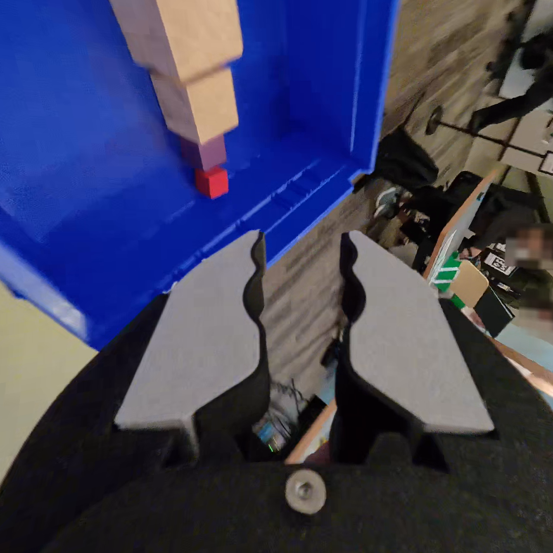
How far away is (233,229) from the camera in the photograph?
0.989 ft

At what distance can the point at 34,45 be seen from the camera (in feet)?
0.60

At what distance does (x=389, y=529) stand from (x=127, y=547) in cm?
3.5

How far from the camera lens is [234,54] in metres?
0.21

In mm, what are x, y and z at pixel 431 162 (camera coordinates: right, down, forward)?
(1035, -764, 2094)

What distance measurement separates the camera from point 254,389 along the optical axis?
0.07 m

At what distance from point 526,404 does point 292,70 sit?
33.5 cm

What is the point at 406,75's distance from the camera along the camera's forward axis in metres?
1.98

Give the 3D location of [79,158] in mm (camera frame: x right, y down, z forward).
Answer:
(-129, -79, 228)

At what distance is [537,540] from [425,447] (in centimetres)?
2.0

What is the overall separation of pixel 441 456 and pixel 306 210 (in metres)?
0.27

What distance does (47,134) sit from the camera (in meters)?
0.21

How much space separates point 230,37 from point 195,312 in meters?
0.19

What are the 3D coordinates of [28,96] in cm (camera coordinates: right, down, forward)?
(-13.7, -10.1, 19.4)

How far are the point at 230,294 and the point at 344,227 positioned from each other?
8.159 ft

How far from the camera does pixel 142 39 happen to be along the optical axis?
19.4 cm

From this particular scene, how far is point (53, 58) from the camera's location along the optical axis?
191 mm

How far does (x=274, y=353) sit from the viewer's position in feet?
8.92
